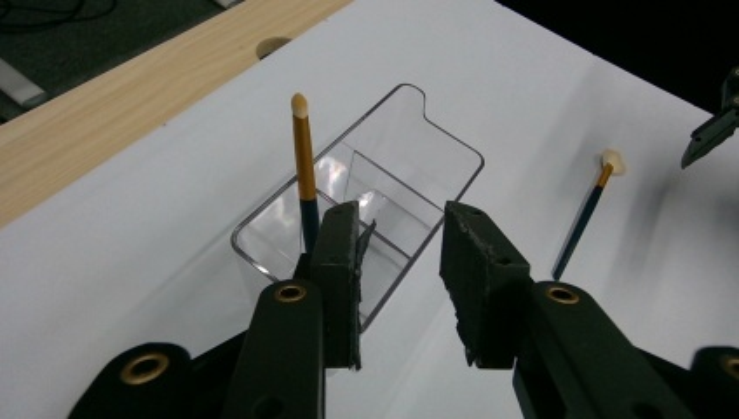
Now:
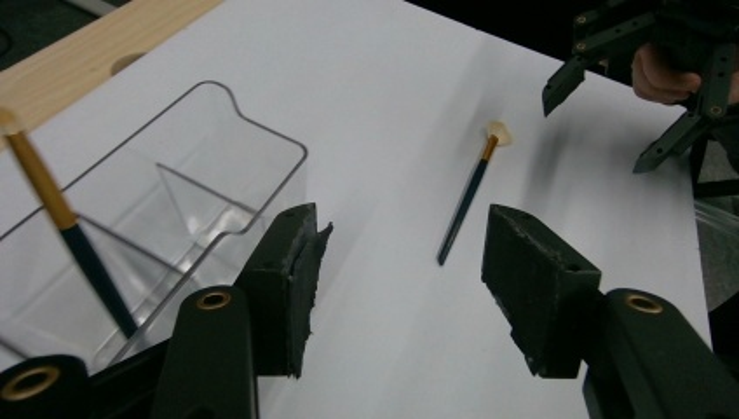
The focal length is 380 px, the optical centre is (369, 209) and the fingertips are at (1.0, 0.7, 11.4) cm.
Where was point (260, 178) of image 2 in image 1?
[439, 177]
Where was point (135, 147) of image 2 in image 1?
[346, 138]
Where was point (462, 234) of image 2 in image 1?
[575, 255]
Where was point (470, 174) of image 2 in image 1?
[584, 198]
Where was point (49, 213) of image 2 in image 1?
[299, 185]
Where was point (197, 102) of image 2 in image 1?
[398, 102]
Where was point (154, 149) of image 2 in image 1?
[357, 140]
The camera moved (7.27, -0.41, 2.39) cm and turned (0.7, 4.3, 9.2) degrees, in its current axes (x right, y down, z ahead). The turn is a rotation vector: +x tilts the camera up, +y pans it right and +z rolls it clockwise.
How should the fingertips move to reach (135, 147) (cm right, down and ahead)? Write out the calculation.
Match in image 1: (346, 138)
Lens distortion: small
Corrected for the turn = (346, 138) rotated by (-0.7, -4.3, -9.2) degrees = (307, 149)
Disparity in x = 307 − 135 = 172 px
Pixels from centre = 307 − 369 = -62 px
Depth = (focal length × move right − pixels from centre × move ahead) / disparity = (380 × 7.27 − (-62) × 2.39) / 172 = (2762.6 − (-148.18)) / 172 = 2910.78 / 172 = 16.9 cm
Right of the camera = (x − centre x) × depth / focal length = (135 − 369) × 16.9 / 380 = -10.4 cm
Down from the camera = (y − centre y) × depth / focal length = (147 − 209) × 16.9 / 380 = -2.8 cm
From the fingertips = (right, down, depth) − fingertips = (-10.4, -2.8, 16.9) − (1.0, 0.7, 11.4) = (-11.4, -3.5, 5.5) cm
Would the fingertips close on that exact spot? no
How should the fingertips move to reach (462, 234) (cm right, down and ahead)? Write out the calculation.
Match in image 1: (575, 255)
Lens distortion: small
Corrected for the turn = (575, 255) rotated by (-0.7, -4.3, -9.2) degrees = (545, 228)
Disparity in x = 545 − 462 = 83 px
Pixels from centre = 545 − 369 = 176 px
Depth = (focal length × move right − pixels from centre × move ahead) / disparity = (380 × 7.27 − 176 × 2.39) / 83 = (2762.6 − 420.64) / 83 = 2341.96 / 83 = 28.2 cm
Right of the camera = (x − centre x) × depth / focal length = (462 − 369) × 28.2 / 380 = 6.9 cm
Down from the camera = (y − centre y) × depth / focal length = (234 − 209) × 28.2 / 380 = 1.9 cm
From the fingertips = (right, down, depth) − fingertips = (6.9, 1.9, 28.2) − (1.0, 0.7, 11.4) = (5.9, 1.2, 16.8) cm
Would the fingertips close on that exact spot? no
